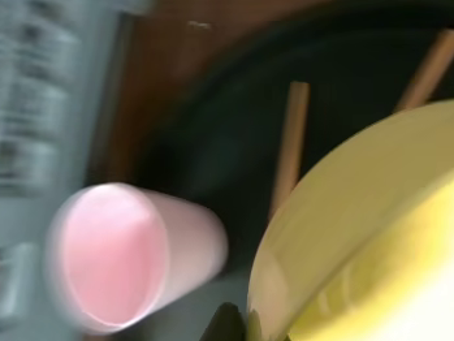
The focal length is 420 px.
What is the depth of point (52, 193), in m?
0.307
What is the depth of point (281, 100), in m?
0.284
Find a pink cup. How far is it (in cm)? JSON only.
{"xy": [106, 264], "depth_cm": 24.7}
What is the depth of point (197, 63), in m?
0.321
